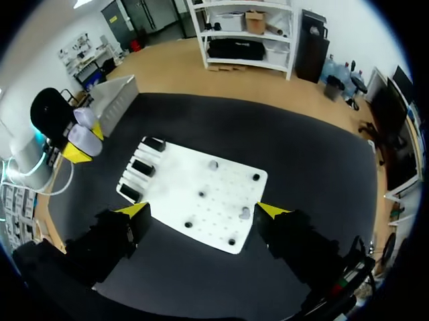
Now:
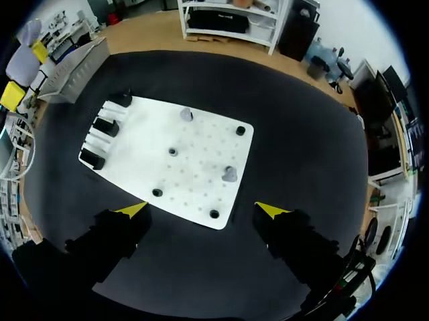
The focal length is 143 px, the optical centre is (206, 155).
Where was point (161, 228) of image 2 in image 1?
[189, 251]
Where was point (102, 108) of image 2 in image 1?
[138, 148]
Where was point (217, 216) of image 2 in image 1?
[234, 243]
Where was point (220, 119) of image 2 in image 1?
[240, 167]
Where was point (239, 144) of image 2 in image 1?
[255, 188]
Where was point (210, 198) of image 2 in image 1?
[229, 231]
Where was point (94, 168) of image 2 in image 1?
[135, 202]
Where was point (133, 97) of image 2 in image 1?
[167, 144]
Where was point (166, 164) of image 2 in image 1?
[196, 204]
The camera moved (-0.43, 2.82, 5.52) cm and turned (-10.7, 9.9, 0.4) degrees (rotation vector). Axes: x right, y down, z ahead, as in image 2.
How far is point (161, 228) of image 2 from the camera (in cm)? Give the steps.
In image 1: (189, 251)
Lens distortion: too large to triangulate
Depth by eye ≈ 17.6 cm
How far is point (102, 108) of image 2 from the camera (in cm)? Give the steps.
In image 1: (138, 148)
Lens distortion: too large to triangulate
Depth by eye ≈ 23.2 cm
